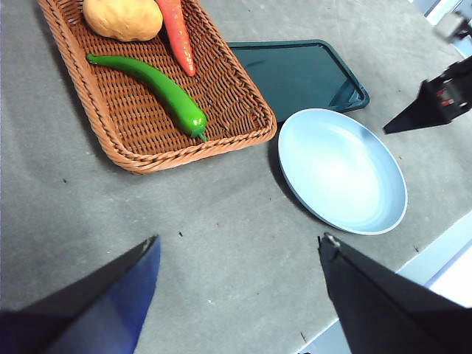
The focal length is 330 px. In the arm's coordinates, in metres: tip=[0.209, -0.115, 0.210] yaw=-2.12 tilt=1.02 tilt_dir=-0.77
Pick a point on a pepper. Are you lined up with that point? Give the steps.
Pepper: at (151, 82)
Spot straight below the gripper: (166, 340)
Error right in the image ≈ -0.057 m
Error up in the image ≈ 0.260 m
Image right, in the arm's axes = (cos(yaw), sin(yaw)) = (cos(-2.12), sin(-2.12)) = (-0.522, -0.853)
Image up, in the arm's axes = (-sin(yaw), cos(yaw)) = (0.853, -0.522)
Move = error right · image right + error up · image up = -0.057 · (-0.522, -0.853) + 0.260 · (0.853, -0.522) = (0.252, -0.087) m
Target = tip + move = (0.209, -0.115) + (0.252, -0.087) = (0.461, -0.202) m
Distance to move = √(0.252² + (-0.087)²) = 0.267 m
Lined up (within 0.02 m)? 0.267 ≥ 0.02, so no
